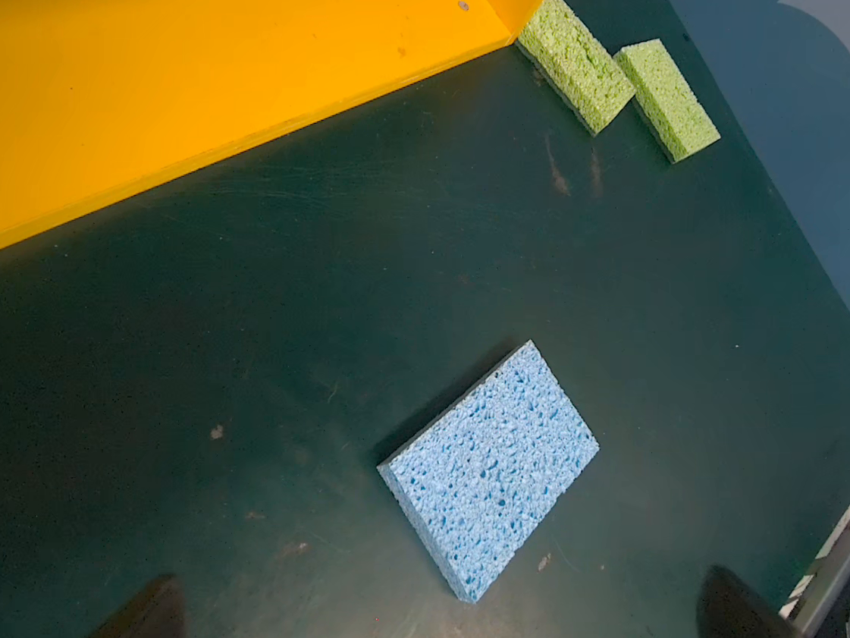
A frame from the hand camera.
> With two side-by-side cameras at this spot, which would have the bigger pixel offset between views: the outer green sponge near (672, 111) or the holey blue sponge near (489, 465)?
the holey blue sponge
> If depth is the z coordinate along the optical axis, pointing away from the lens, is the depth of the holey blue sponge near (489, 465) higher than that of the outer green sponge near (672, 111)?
no
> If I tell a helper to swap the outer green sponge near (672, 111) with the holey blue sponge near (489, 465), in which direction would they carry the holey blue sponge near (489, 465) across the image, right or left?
right
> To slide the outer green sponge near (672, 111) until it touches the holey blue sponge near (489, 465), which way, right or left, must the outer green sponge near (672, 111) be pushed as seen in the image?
left
